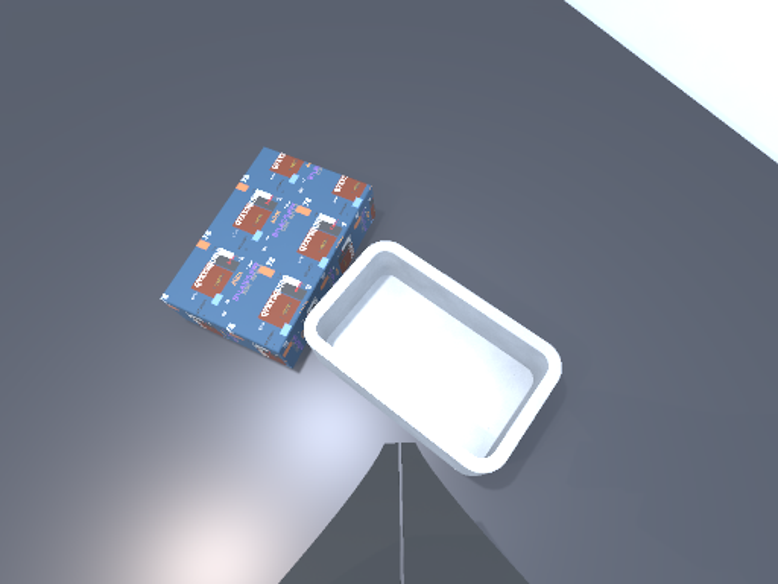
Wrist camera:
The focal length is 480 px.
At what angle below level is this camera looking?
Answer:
about 67 deg
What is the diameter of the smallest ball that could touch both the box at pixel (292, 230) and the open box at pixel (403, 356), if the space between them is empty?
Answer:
about 0.7 cm
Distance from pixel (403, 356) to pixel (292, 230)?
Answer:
about 12.5 cm
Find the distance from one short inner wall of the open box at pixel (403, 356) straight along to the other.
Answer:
about 14.0 cm
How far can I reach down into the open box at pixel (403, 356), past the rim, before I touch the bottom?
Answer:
about 4.0 cm
